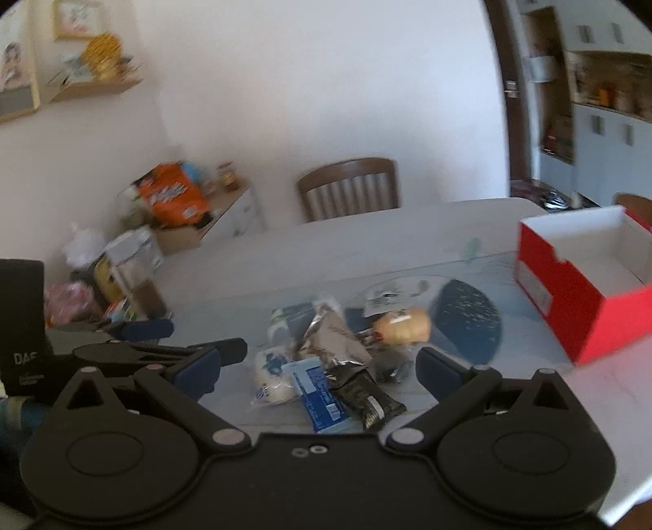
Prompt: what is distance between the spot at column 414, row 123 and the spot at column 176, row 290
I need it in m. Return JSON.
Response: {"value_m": 1.14}

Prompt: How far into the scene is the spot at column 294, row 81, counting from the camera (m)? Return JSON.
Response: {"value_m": 1.09}

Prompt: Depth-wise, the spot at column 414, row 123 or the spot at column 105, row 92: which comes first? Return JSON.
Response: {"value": "spot at column 105, row 92"}

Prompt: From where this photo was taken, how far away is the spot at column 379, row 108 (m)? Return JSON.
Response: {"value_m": 1.14}

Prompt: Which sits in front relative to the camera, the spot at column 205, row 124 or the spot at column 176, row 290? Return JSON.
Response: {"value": "spot at column 176, row 290"}

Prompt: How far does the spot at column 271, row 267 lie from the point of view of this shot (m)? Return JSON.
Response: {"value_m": 0.65}

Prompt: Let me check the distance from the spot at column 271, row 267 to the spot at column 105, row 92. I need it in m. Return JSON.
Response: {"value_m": 0.99}

